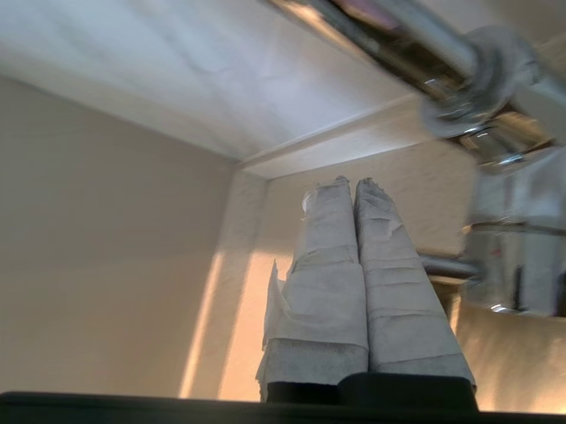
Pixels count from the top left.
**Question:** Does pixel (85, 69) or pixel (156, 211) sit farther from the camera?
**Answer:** pixel (156, 211)

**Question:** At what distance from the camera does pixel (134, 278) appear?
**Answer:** 46.9 cm

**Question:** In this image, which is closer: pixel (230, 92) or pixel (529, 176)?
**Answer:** pixel (529, 176)

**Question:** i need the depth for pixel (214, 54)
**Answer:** 26.9 cm

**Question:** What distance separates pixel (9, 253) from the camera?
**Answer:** 41.3 cm

